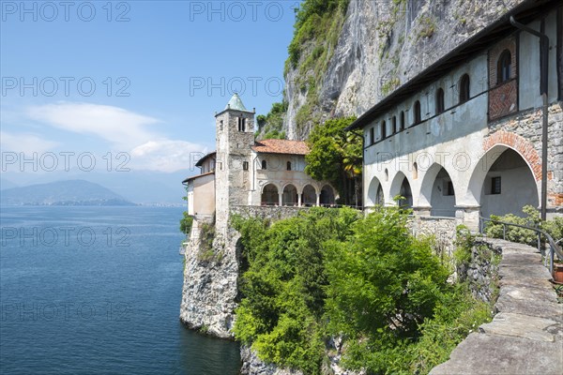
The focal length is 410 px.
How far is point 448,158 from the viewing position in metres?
18.0

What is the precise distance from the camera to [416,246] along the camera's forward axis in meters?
13.9

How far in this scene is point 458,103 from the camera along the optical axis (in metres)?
17.1

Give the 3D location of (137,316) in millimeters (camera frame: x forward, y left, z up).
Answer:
(41312, 14468, -12960)

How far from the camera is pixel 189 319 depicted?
39.1 m

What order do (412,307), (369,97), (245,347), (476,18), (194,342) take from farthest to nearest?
(369,97), (194,342), (245,347), (476,18), (412,307)

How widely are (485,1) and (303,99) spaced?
1590 inches

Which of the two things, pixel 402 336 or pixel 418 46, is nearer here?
pixel 402 336

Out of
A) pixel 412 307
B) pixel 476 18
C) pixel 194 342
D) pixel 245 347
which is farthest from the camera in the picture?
pixel 194 342

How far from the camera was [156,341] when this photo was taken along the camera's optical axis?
116ft

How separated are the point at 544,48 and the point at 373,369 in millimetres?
11153

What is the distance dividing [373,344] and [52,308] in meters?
40.1

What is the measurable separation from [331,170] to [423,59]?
46.5 feet

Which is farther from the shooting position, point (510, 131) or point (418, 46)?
point (418, 46)

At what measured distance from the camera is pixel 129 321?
3988 centimetres

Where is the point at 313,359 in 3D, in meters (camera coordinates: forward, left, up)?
(23.05, -1.81, -9.65)

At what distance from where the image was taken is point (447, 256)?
16.0m

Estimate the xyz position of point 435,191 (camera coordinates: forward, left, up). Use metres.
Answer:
(24.86, -9.33, -0.26)

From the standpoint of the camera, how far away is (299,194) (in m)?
44.2

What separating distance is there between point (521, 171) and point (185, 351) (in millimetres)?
28169

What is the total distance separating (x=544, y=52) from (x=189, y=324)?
1410 inches

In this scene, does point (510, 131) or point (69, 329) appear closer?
point (510, 131)

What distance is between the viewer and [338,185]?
44.1 m
